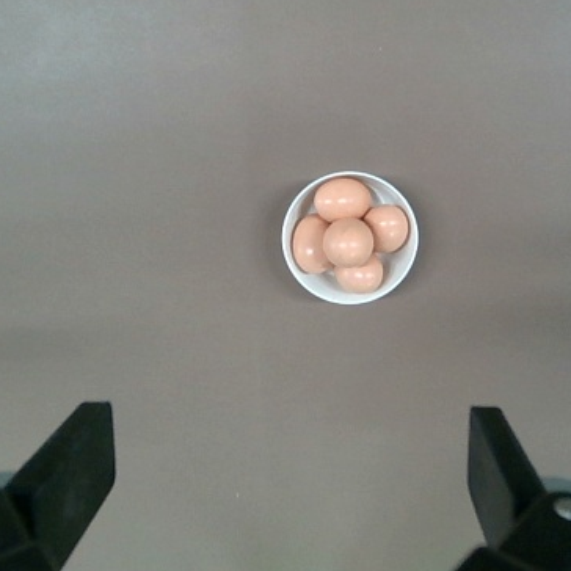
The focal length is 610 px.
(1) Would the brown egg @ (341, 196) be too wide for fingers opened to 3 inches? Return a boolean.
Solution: false
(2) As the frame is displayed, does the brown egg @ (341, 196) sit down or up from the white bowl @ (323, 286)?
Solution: up
